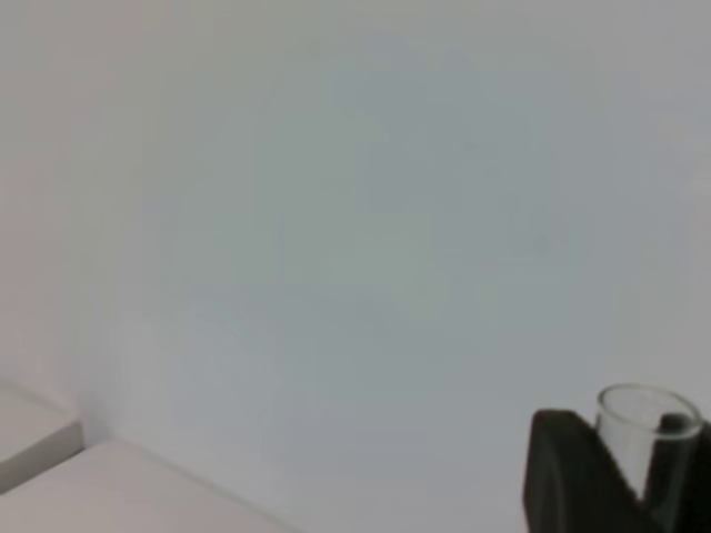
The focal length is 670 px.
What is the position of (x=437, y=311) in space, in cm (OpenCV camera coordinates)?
(5.1, 1.4, 36.8)

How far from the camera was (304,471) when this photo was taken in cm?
46.9

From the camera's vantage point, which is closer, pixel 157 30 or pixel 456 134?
pixel 456 134

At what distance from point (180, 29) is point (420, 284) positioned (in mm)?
213

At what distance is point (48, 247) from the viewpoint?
55.8 cm

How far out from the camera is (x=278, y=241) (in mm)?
418

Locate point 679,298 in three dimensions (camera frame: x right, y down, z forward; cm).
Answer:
(14.5, 0.5, 29.5)

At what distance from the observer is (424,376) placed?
386 millimetres

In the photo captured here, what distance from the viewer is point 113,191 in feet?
1.613

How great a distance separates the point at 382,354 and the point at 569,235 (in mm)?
133

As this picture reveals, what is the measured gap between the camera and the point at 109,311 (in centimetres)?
54.1

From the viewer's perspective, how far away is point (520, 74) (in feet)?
1.008

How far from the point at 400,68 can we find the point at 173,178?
186mm

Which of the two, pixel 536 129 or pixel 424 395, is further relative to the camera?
pixel 424 395

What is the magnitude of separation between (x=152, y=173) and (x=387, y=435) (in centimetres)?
23.6

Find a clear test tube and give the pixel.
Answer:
[650, 426]

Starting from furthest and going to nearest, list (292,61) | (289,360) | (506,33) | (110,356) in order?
(110,356)
(289,360)
(292,61)
(506,33)

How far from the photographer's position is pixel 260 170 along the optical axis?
409 mm
